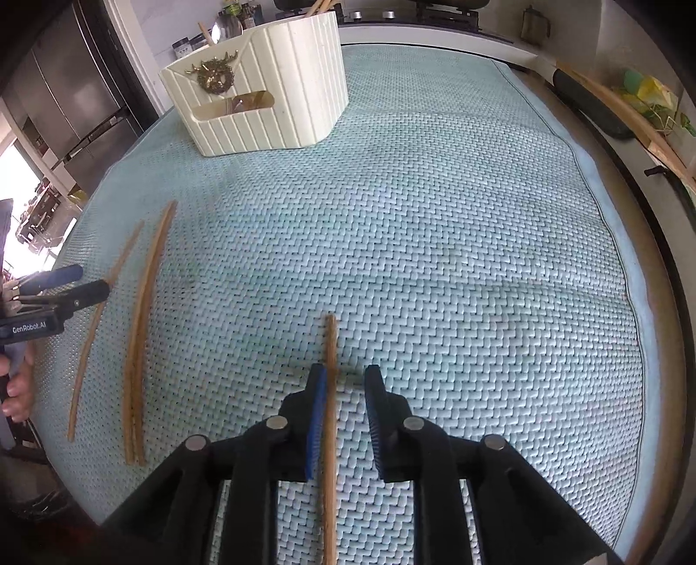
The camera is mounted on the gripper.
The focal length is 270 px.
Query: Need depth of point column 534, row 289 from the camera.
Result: 0.131 m.
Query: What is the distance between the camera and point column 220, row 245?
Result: The depth is 0.171 m.
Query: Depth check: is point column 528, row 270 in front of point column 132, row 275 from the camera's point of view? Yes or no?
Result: yes
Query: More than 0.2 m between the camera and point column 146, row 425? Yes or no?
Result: no
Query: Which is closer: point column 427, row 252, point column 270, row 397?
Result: Point column 270, row 397 is in front.
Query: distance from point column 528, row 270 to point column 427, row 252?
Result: I get 0.067 m.
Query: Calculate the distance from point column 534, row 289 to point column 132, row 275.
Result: Somewhere around 0.300 m.
